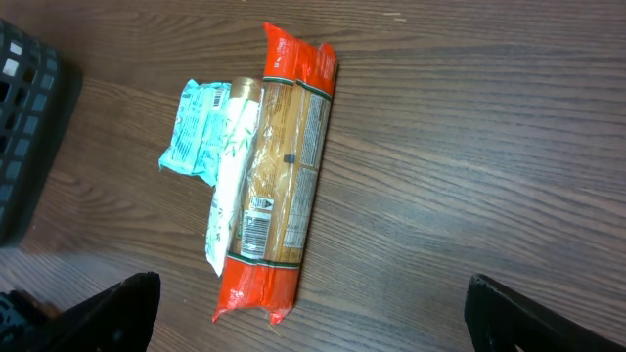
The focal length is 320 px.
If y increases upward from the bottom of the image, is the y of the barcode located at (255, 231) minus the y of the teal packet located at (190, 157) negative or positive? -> negative
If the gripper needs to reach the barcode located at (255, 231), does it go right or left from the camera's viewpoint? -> left
